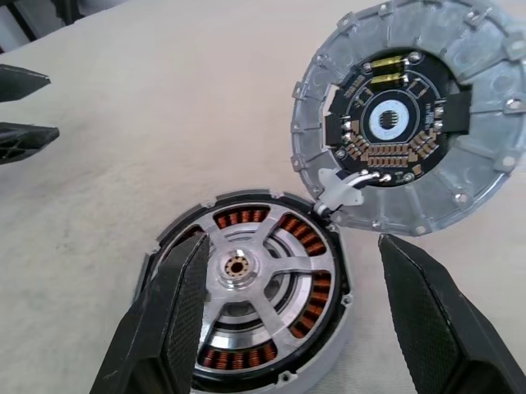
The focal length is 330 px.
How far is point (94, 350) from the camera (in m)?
0.157
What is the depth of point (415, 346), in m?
0.079
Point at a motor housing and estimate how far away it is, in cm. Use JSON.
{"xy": [246, 198], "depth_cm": 15.2}
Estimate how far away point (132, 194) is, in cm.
23.7
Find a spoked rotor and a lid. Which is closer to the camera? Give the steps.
Spoked rotor: at (236, 263), depth ≈ 13.1 cm
Lid: at (485, 180), depth ≈ 9.5 cm
Compare the depths: 9.5 < 13.1
Answer: lid
